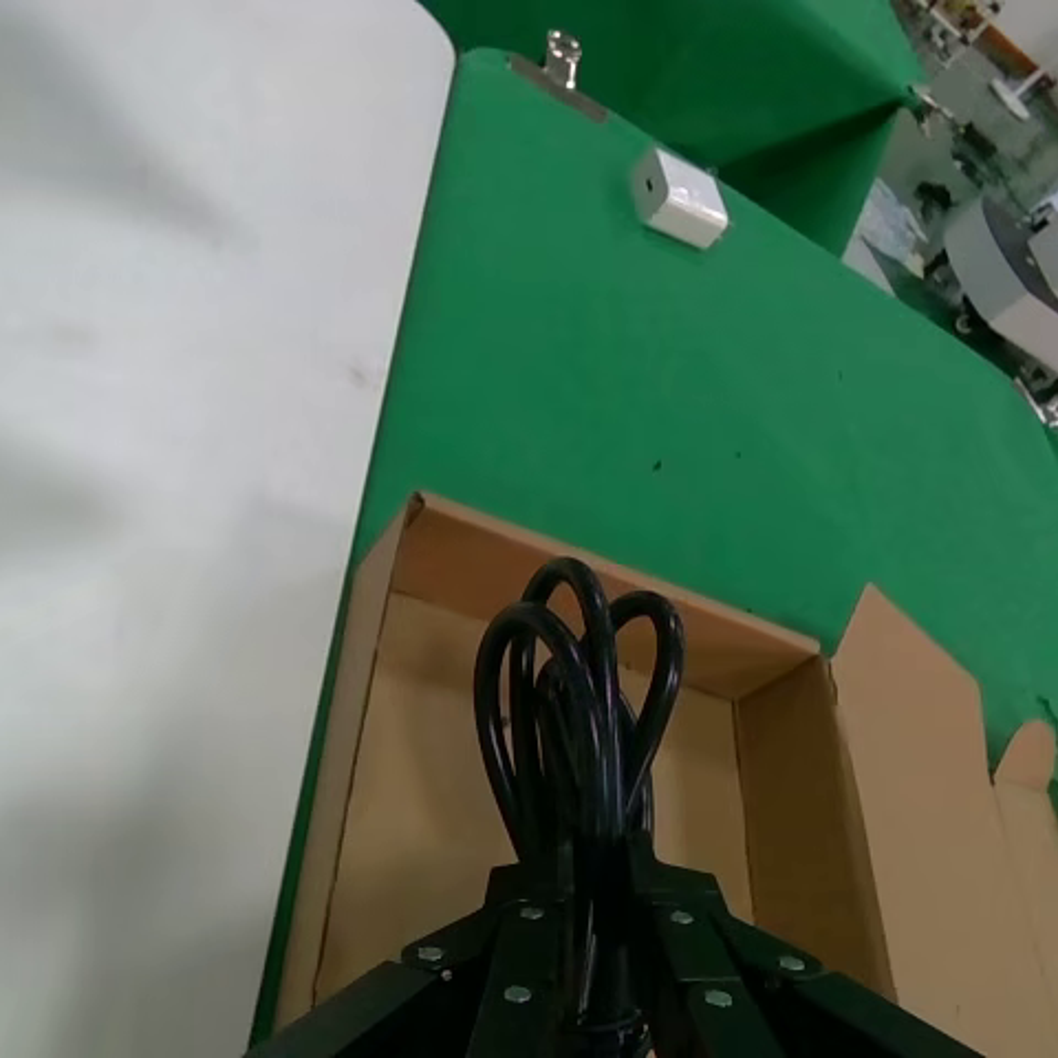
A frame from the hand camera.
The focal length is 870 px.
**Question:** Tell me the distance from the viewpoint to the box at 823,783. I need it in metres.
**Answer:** Roughly 0.306 metres.

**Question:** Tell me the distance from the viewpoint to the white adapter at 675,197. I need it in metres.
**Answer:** Roughly 0.518 metres.

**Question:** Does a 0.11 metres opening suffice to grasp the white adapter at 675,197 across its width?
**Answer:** Yes.

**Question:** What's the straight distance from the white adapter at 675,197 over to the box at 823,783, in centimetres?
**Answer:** Roughly 36.1 centimetres.

